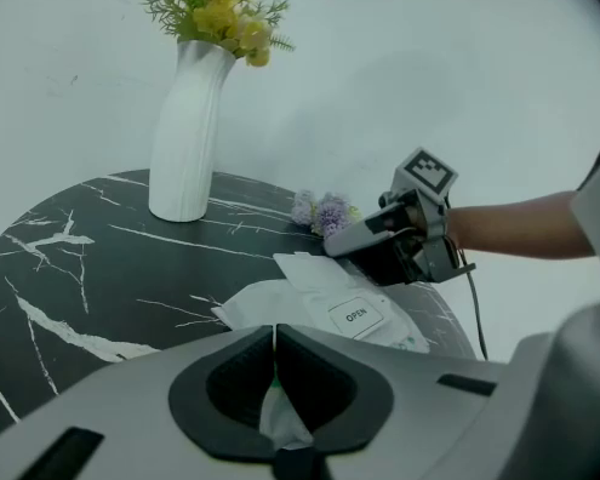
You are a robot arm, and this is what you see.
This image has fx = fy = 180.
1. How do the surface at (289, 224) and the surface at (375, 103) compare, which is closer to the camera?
The surface at (289, 224) is closer to the camera.
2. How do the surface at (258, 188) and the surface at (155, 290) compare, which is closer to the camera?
The surface at (155, 290) is closer to the camera.
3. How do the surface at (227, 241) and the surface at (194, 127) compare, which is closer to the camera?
The surface at (194, 127) is closer to the camera.
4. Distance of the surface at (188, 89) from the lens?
I'd estimate 6.1 inches.
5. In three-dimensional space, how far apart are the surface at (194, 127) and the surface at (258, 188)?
Roughly 13.4 inches.
